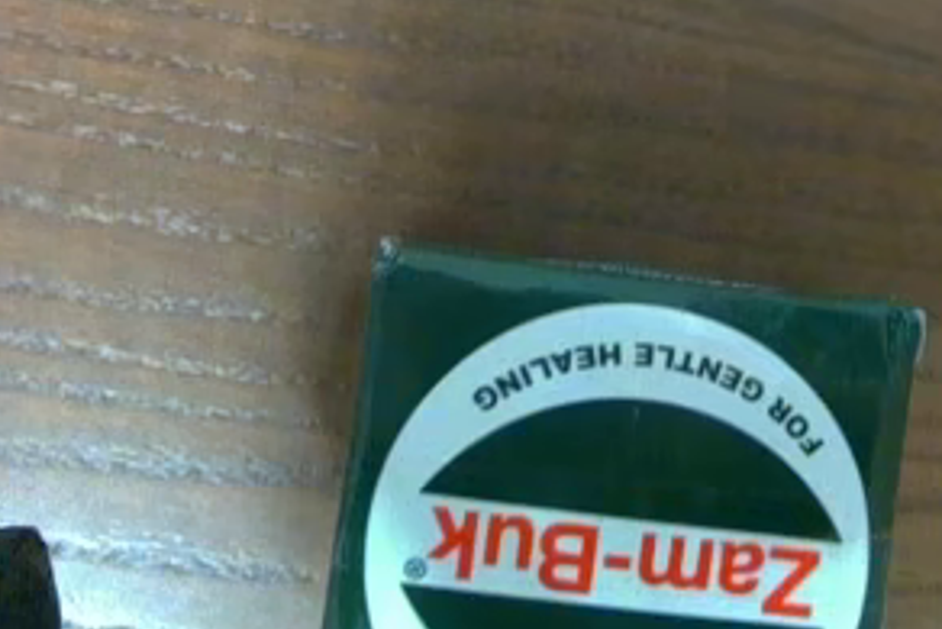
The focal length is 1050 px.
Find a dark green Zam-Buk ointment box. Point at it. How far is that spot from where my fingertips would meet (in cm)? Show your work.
Where the fingertips would meet: pixel (565, 622), depth ≈ 9.5 cm
Dark green Zam-Buk ointment box: pixel (611, 591), depth ≈ 11.3 cm
Forward = object depth − fingertip depth = 11.3 − 9.5 = 1.8 cm
Right of the fingertips ≈ 0.5 cm
Down from the fingertips ≈ 0.4 cm
Distance = √(forward² + right² + down²) = √(1.8² + 0.5² + 0.4²) = 1.9 cm
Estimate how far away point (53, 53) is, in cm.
13.7
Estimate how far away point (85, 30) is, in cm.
13.8
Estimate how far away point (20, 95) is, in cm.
13.7
